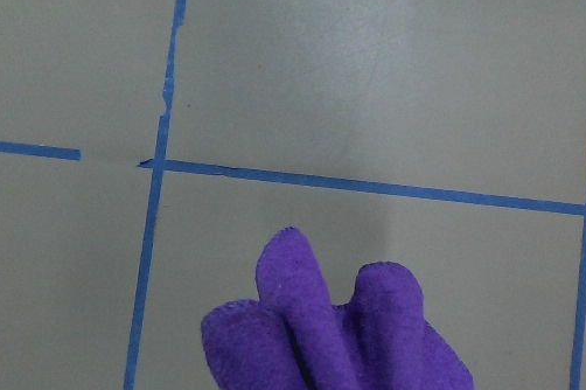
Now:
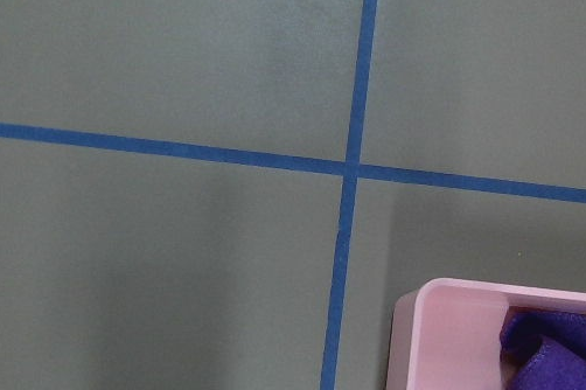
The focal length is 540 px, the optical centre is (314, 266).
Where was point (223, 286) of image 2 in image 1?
[496, 300]
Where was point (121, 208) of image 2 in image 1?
[419, 241]
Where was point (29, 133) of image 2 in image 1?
[350, 185]
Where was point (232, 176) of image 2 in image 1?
[501, 217]
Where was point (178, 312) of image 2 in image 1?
[462, 320]
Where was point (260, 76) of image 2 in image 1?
[521, 141]
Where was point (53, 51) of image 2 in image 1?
[366, 123]
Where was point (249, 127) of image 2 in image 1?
[513, 180]
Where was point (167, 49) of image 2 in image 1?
[451, 121]
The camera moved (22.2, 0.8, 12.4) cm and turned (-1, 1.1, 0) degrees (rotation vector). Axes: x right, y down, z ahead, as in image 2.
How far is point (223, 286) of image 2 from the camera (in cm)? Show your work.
Same point in image 1: (496, 300)
Lens distortion: small
With the camera's turn undone = (496, 300) rotated by (1, -1.1, 0) degrees = (484, 290)
Parallax in x = 484 − 223 = 261 px
Pixels from centre = 484 − 314 = 170 px
Depth = (focal length × move right − pixels from centre × move ahead) ÷ parallax = (540 × 22.2 − 170 × 12.4) ÷ 261 = (11988 − 2108) ÷ 261 = 9880 ÷ 261 = 37.9 cm
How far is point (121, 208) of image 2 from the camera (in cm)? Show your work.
Same point in image 1: (419, 241)
Lens distortion: small
With the camera's turn undone = (419, 241) rotated by (1, -1.1, 0) degrees = (408, 232)
Parallax in x = 408 − 121 = 287 px
Pixels from centre = 408 − 314 = 94 px
Depth = (focal length × move right − pixels from centre × move ahead) ÷ parallax = (540 × 22.2 − 94 × 12.4) ÷ 287 = (11988 − 1165.6) ÷ 287 = 10822.4 ÷ 287 = 37.7 cm
